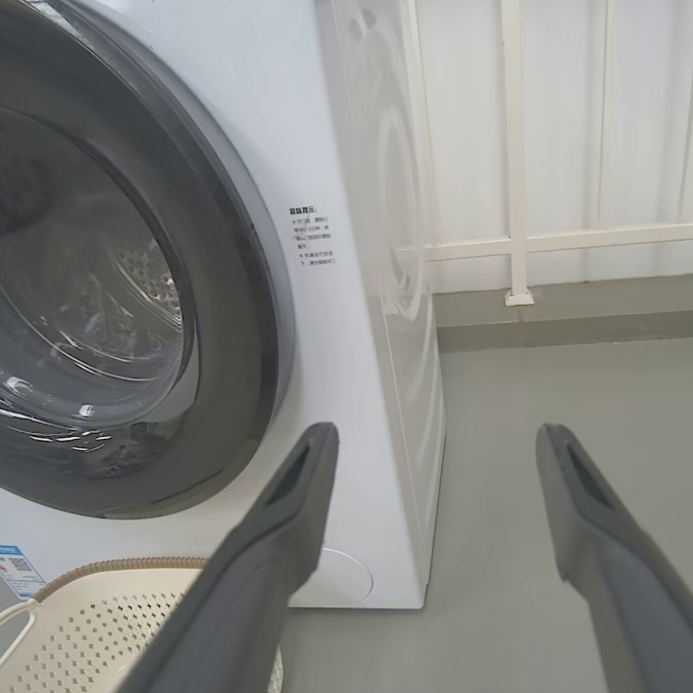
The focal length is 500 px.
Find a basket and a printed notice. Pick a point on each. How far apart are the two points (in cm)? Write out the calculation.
Basket: pixel (97, 613), depth: about 56.2 cm
Printed notice: pixel (314, 248), depth: about 38.6 cm
Gap in the image plane: about 48.1 cm
Depth gap = 56.2 - 38.6 = 17.6 cm
Straight-line distance = sqrt(gap in the image plane^2 + depth gap^2) = sqrt(48.1^2 + 17.6^2) = 51.2 cm
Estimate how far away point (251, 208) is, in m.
0.35
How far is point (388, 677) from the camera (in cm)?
53.0
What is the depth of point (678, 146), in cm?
104.3
